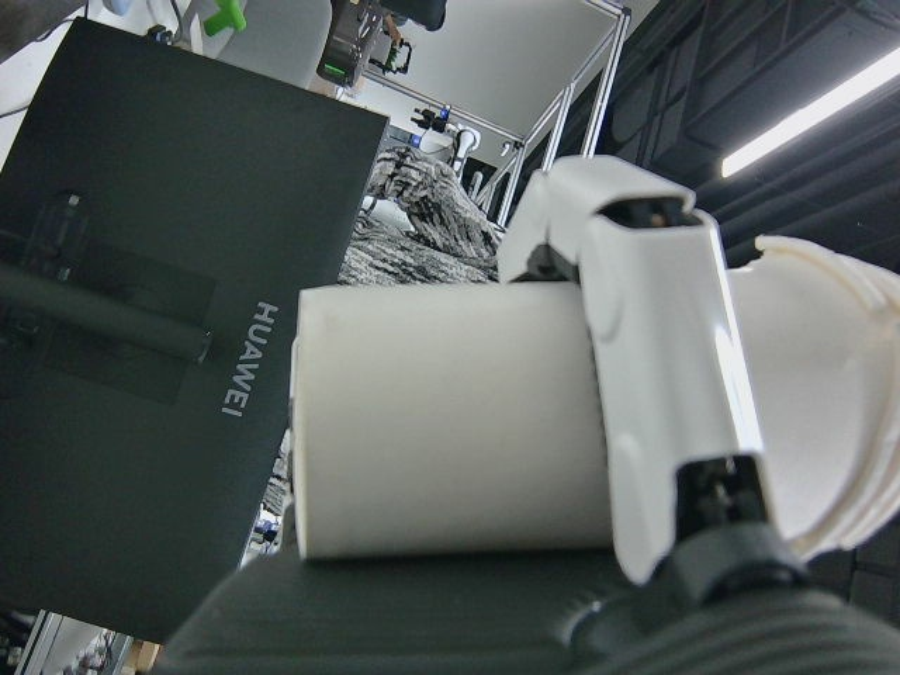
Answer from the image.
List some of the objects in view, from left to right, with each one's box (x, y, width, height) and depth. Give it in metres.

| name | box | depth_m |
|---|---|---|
| black Huawei monitor | [0, 20, 387, 621] | 0.590 |
| gray patterned cloth | [339, 146, 160, 139] | 1.324 |

